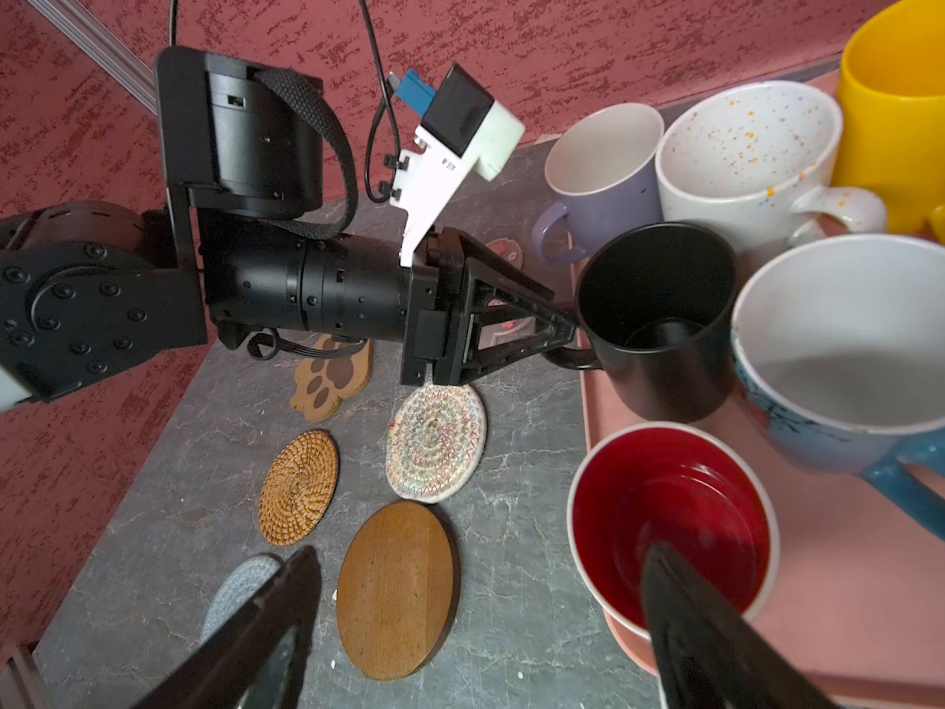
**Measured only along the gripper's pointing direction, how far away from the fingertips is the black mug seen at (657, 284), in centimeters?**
17.7 cm

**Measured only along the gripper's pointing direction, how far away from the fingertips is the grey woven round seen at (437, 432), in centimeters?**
22.1 cm

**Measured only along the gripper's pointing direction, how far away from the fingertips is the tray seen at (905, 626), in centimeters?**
4.3 cm

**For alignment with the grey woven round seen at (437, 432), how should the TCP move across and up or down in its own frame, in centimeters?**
left by 3.0 cm, down by 13.6 cm

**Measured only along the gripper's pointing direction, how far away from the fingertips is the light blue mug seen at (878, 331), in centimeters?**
10.5 cm

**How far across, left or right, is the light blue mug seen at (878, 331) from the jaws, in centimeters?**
right by 19.1 cm

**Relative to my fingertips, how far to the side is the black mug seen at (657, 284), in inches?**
right by 4.6 in

